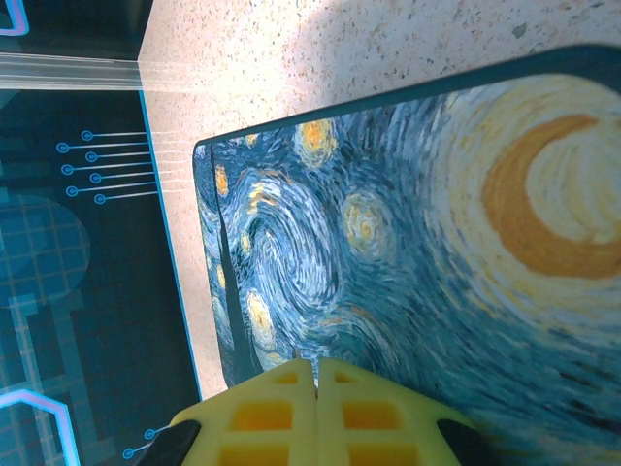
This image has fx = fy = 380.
Find the real distance, not the image one, between the box lid seen at column 437, row 234 and point column 456, row 260. In mm, please.
Answer:
6 mm
Range to the box lid seen at column 437, row 234 (mm)?
Answer:
70 mm
Find the depth of point column 290, row 200. In mm, please.
Answer:
111 mm
What is the direct line distance between point column 56, row 406 and point column 290, row 200 (mm)?
Answer:
709 mm
Which is nearest the camera out of point column 112, row 22 and point column 293, row 317?
Answer:
Point column 293, row 317
how far between point column 293, row 317 and point column 304, row 242
In mm, please.
Answer:
25 mm
Which has the larger distance to the camera, point column 304, row 242 or point column 137, row 80?
Answer:
Point column 137, row 80
